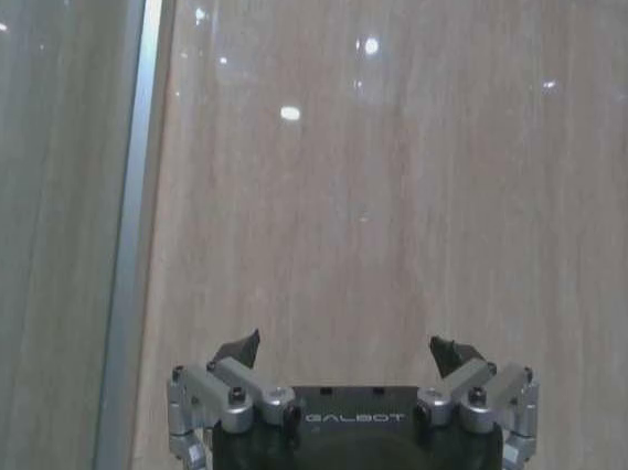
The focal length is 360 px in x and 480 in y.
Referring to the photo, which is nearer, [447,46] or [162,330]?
[162,330]

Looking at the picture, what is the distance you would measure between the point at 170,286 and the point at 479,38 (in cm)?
55.6

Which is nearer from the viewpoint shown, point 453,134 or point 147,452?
point 147,452

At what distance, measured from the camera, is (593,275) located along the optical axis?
0.546 m

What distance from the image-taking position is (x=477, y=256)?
53.3 cm

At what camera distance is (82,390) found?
409 mm

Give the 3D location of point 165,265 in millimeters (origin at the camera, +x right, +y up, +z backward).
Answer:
(-196, -30, -476)

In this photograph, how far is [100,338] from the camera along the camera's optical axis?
42.0cm

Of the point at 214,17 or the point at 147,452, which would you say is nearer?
the point at 147,452

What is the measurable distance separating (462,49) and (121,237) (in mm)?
545

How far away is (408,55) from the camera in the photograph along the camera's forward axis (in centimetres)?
56.0

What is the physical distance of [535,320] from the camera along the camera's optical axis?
530 millimetres

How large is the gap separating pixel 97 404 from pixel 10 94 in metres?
0.308

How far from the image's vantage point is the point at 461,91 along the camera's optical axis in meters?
0.563

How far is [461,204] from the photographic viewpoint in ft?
1.773

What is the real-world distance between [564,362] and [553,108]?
31.0 cm

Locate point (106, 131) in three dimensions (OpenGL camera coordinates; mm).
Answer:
(-262, 98, -459)

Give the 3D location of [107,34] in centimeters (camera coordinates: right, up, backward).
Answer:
(-27.4, 19.9, -48.2)

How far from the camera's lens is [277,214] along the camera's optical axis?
0.503m

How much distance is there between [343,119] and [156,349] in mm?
349

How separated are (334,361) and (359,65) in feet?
1.098
